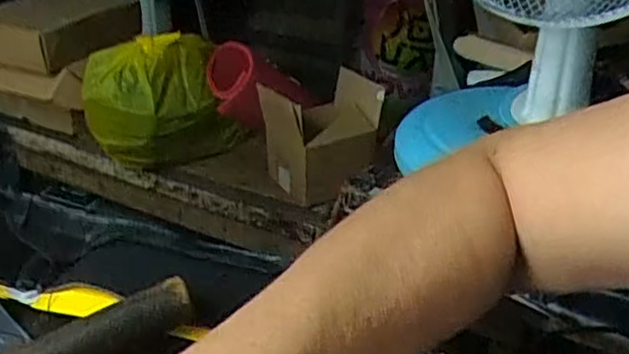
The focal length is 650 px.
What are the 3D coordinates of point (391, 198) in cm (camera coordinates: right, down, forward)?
(3.6, 1.0, 30.5)

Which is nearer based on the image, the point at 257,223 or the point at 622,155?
the point at 622,155

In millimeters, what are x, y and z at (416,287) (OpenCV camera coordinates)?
(42, 46, 269)

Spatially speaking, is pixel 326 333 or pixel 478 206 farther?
pixel 478 206

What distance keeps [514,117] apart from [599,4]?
21.2 centimetres

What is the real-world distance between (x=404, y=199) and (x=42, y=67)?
40.98 inches

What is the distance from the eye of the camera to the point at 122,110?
1054 millimetres

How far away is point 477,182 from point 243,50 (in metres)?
0.943

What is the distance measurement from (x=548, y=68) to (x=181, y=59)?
2.005ft

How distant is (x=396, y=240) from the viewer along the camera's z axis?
0.278 metres

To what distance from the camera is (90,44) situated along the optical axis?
132.6 cm

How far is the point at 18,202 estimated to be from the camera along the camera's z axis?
45.7 centimetres

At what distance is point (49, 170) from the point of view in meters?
1.344

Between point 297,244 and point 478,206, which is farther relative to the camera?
point 297,244

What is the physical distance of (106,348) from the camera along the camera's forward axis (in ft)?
1.145

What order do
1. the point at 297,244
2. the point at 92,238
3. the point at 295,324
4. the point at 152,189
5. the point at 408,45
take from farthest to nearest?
the point at 408,45
the point at 152,189
the point at 297,244
the point at 92,238
the point at 295,324

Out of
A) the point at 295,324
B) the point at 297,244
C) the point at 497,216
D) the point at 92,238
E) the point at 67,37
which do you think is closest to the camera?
the point at 295,324

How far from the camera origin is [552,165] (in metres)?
0.277

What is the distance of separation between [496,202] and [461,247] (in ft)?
0.097

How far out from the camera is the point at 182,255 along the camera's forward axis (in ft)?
1.384

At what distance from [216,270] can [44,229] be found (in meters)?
0.132

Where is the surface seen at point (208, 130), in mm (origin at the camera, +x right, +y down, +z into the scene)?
(-181, -79, 1109)

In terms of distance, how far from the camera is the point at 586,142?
0.272 metres
